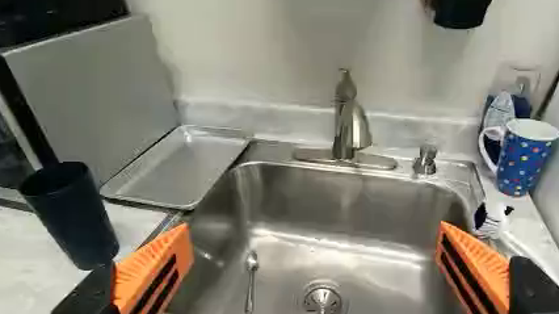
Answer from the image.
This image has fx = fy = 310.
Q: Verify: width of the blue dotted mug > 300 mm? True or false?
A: false
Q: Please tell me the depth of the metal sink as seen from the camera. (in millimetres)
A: 764
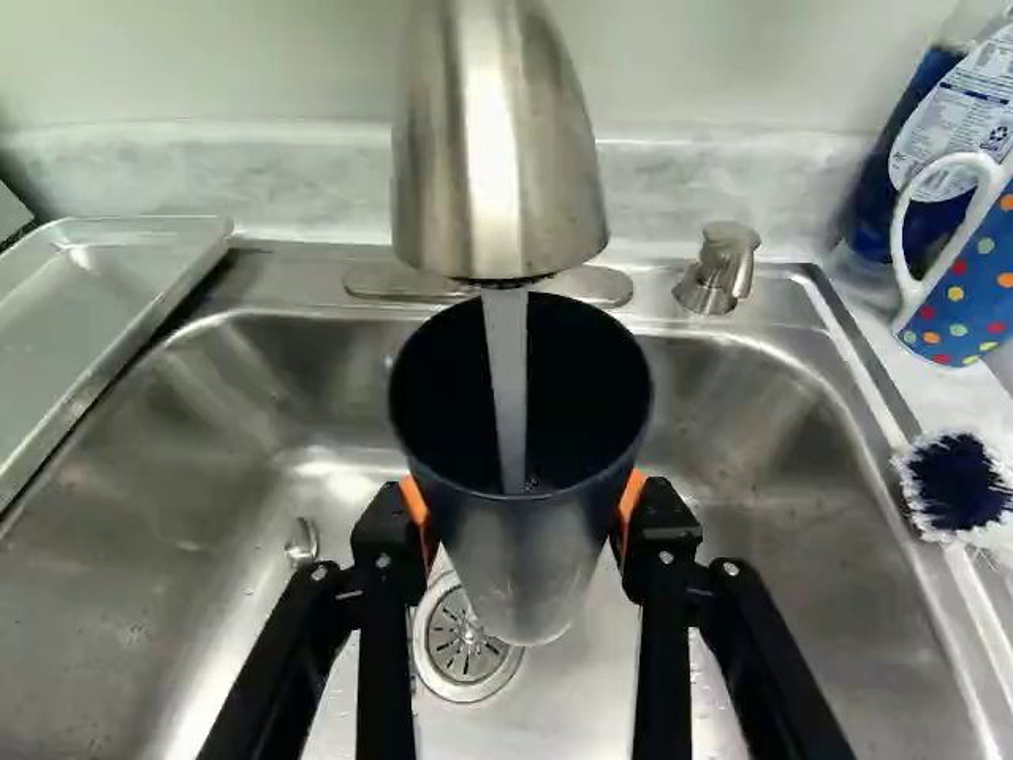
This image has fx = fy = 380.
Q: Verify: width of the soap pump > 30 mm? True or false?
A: true
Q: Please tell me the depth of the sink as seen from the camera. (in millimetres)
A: 295
